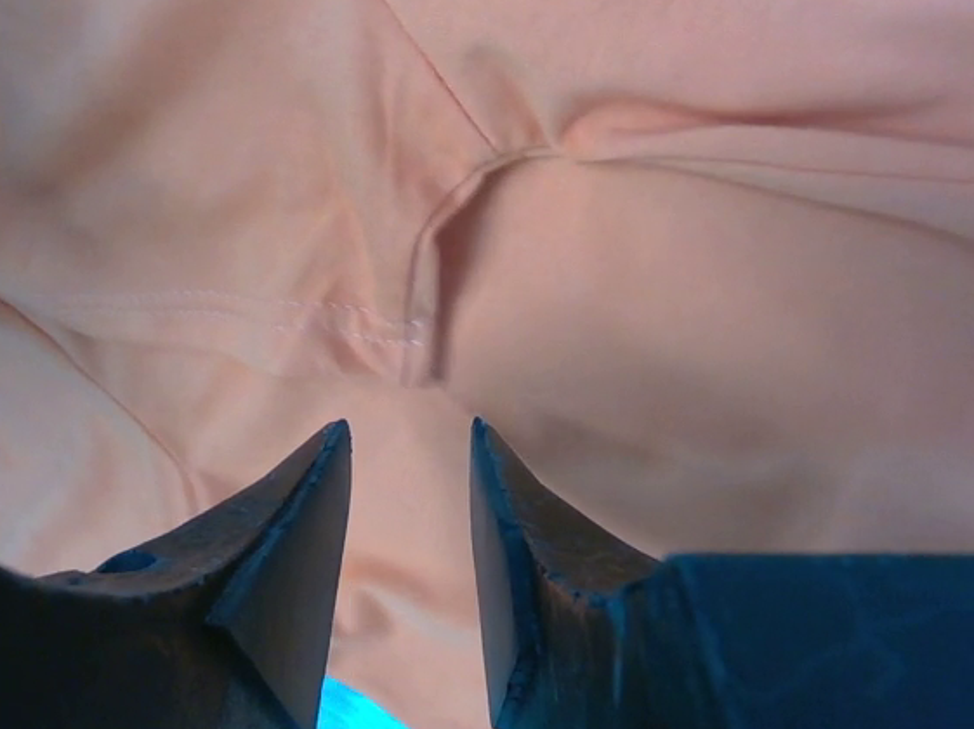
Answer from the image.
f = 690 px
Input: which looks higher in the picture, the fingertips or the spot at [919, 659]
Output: the fingertips
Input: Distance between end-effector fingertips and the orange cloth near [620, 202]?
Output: 2.6in
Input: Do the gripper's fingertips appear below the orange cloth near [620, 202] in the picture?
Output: yes
